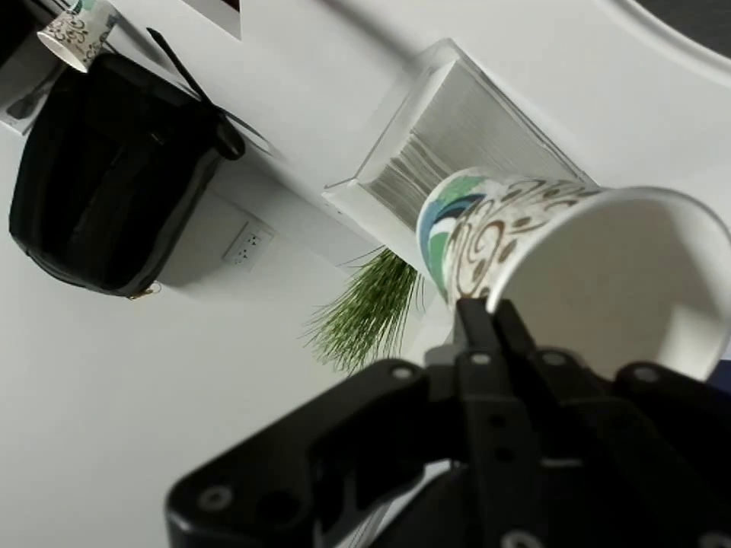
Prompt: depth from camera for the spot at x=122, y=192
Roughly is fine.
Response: It's 106 cm away.

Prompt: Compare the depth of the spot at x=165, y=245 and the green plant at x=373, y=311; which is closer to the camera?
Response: The green plant at x=373, y=311, it seems.

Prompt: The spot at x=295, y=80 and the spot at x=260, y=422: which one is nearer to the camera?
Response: That would be the spot at x=295, y=80.

